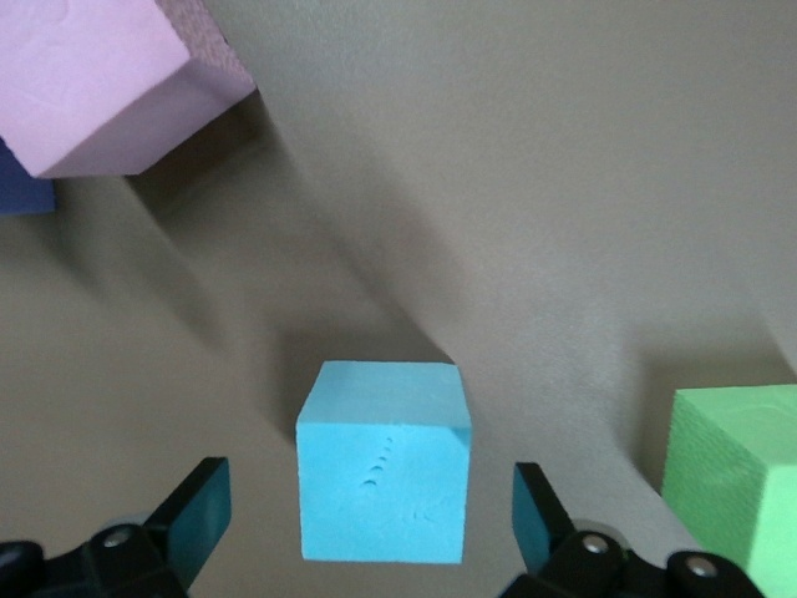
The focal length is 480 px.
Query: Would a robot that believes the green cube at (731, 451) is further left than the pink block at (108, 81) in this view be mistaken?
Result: Yes.
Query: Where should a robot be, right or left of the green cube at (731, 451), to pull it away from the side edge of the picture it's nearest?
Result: Left.
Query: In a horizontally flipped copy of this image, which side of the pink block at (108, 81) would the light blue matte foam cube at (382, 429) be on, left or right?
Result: Left.
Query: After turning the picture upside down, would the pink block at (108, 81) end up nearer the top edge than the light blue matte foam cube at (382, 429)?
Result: No.
